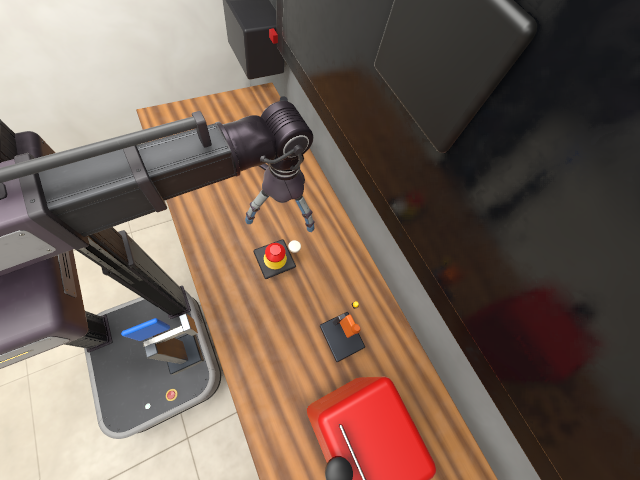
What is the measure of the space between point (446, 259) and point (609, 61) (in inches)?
17.10

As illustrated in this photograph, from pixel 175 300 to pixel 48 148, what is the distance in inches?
33.19

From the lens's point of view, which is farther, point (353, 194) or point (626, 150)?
point (353, 194)

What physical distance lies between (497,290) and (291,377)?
0.643m

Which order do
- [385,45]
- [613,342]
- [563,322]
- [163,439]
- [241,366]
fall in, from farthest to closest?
[163,439] > [241,366] > [385,45] > [563,322] > [613,342]

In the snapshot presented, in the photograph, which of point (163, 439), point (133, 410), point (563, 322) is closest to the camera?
point (563, 322)

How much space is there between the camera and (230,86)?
209.3 centimetres

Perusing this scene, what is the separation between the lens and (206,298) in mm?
996

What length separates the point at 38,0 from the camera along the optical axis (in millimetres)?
1321

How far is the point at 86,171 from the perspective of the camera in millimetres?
376

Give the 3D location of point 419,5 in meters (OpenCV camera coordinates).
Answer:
(0.166, -0.391, 0.504)

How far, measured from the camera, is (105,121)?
191.6 centimetres

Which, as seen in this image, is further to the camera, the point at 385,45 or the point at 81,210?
the point at 385,45

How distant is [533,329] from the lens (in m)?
0.543

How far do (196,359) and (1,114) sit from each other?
73.32 inches

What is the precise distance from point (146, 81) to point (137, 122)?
0.316 meters

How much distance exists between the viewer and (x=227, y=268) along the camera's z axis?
1048mm

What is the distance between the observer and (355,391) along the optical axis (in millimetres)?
708

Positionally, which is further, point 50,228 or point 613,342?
point 613,342

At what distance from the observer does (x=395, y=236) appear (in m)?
0.885

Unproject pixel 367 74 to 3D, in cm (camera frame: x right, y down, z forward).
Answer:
(11.3, -39.4, 71.7)

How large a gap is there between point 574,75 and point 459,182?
23.6cm

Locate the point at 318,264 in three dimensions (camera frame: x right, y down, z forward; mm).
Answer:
(-5, 89, 1101)
